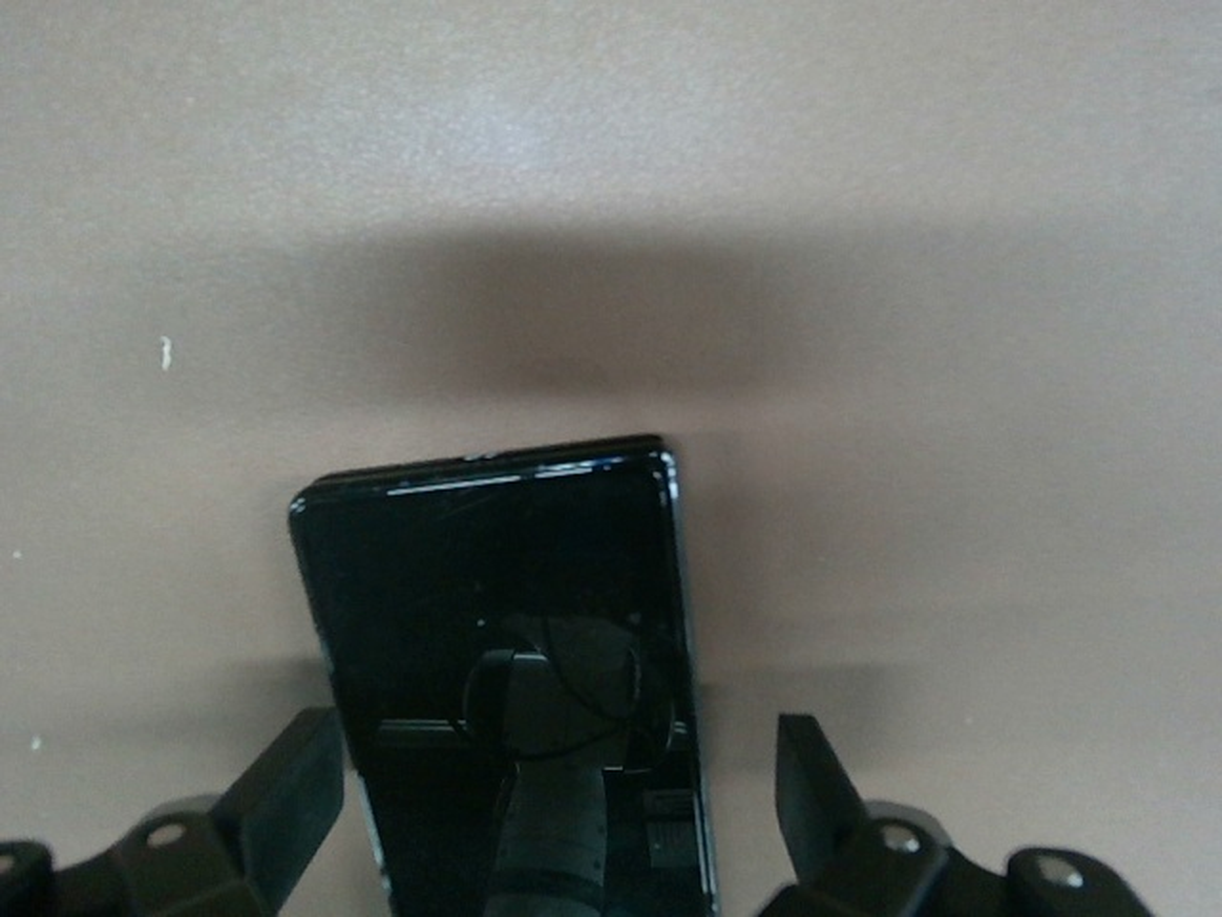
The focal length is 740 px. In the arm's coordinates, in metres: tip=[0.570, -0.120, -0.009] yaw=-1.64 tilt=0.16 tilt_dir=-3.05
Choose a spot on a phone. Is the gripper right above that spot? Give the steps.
Phone: pixel (499, 614)
Where the gripper would land: (567, 730)
Offset right in the image ≈ -0.012 m
Offset up in the image ≈ 0.037 m
Image right, in the arm's axes = (cos(yaw), sin(yaw)) = (cos(-1.64), sin(-1.64)) = (-0.069, -0.998)
Image up, in the arm's axes = (-sin(yaw), cos(yaw)) = (0.998, -0.069)
Move = offset right · image right + offset up · image up = -0.012 · (-0.069, -0.998) + 0.037 · (0.998, -0.069) = (0.038, 0.009) m
New position = tip + move = (0.570, -0.120) + (0.038, 0.009) = (0.608, -0.111) m
Length of the move = √(0.038² + 0.009²) = 0.039 m
Lined up (within 0.02 m)? 0.039 ≥ 0.02, so no
